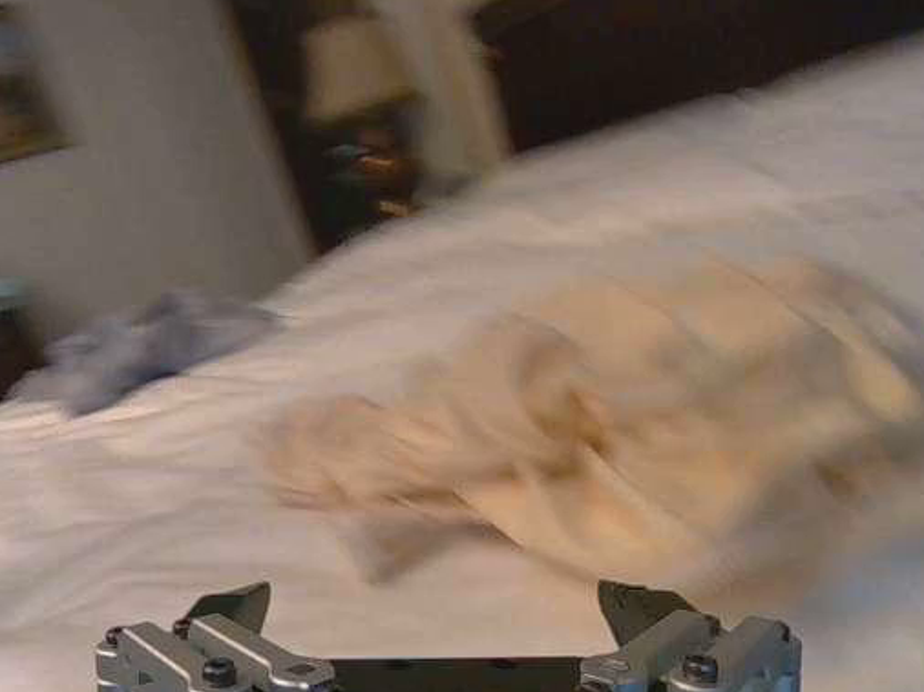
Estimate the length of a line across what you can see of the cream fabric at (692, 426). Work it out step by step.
Real size ~ 39.2 cm
Edges: (279, 492), (917, 391)
Size in pixels = sqrt((917 - 279)**2 + (492 - 391)**2) = 646 px
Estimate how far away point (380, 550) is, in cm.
41.9
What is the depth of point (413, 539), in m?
0.423
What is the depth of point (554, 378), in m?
0.395
